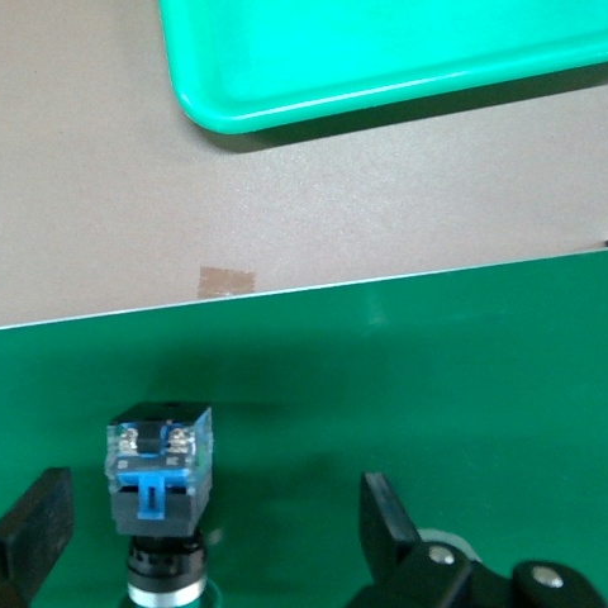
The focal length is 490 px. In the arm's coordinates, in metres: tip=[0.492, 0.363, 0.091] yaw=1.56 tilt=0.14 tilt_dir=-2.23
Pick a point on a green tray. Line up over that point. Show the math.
Green tray: at (256, 63)
Going straight down, the gripper lands at: (231, 458)
Error right in the image ≈ 0.006 m
Error up in the image ≈ 0.179 m
Image right, in the arm's axes = (cos(yaw), sin(yaw)) = (cos(1.56), sin(1.56)) = (0.011, 1.000)
Image up, in the arm's axes = (-sin(yaw), cos(yaw)) = (-1.000, 0.011)
Move = error right · image right + error up · image up = 0.006 · (0.011, 1.000) + 0.179 · (-1.000, 0.011) = (-0.179, 0.008) m
New position = tip + move = (0.492, 0.363) + (-0.179, 0.008) = (0.313, 0.371) m
Distance to move = √((-0.179)² + 0.008²) = 0.179 m
Lined up to begin with (within 0.02 m)? 0.179 ≥ 0.02, so no
